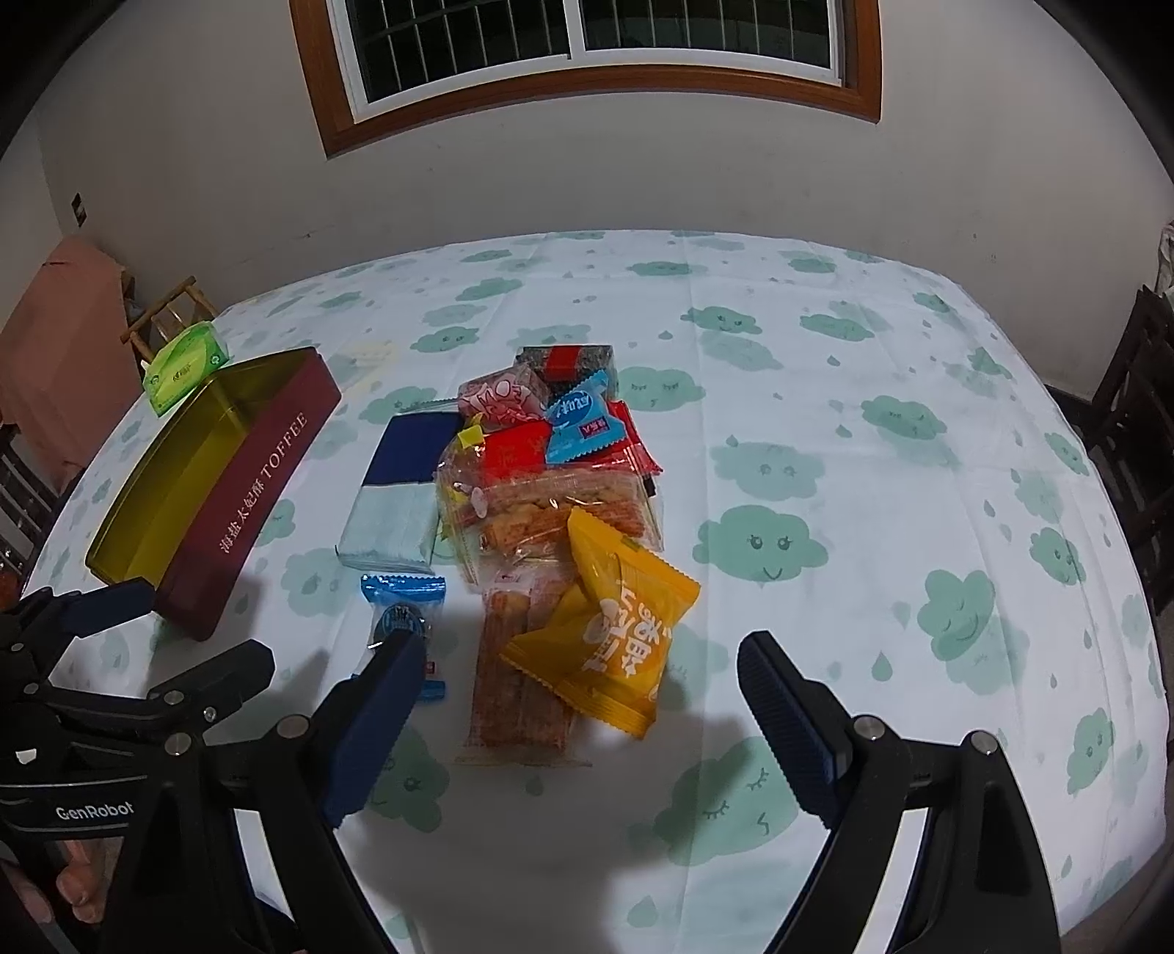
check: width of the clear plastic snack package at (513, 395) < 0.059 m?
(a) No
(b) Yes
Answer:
b
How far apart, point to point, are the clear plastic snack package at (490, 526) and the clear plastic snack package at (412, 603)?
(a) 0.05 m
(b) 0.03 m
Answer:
a
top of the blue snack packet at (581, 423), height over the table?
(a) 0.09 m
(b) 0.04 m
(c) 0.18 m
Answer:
b
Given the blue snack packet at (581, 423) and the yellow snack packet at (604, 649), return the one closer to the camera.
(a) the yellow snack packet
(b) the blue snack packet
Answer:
a
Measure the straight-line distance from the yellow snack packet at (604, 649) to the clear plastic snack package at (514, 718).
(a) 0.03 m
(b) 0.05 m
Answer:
b
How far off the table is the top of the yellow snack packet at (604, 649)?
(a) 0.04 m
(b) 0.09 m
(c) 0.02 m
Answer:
a
